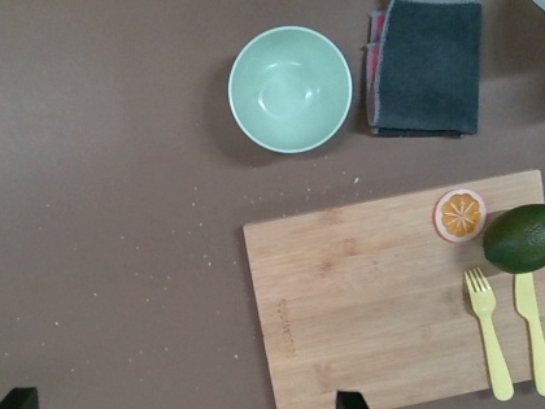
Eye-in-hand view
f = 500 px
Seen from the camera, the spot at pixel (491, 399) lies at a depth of 60.3 cm.
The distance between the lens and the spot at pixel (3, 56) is 50.7 cm.
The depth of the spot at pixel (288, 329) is 55.3 cm.
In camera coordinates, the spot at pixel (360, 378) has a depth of 56.7 cm.
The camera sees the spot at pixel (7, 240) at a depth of 52.3 cm.
